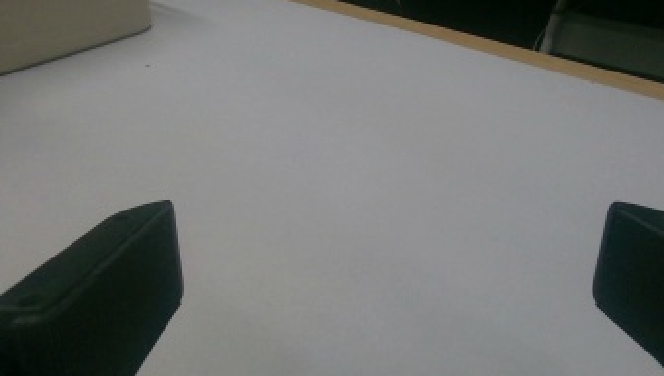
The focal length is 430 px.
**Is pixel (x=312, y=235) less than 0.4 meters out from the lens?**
yes

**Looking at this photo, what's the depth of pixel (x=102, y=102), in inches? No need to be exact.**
12 inches

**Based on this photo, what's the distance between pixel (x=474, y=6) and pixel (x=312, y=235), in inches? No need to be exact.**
73 inches

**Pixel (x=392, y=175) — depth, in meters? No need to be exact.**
0.26 meters

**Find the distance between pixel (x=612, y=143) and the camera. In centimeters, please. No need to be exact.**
31 centimeters

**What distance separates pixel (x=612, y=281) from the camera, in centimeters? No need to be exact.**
8 centimeters

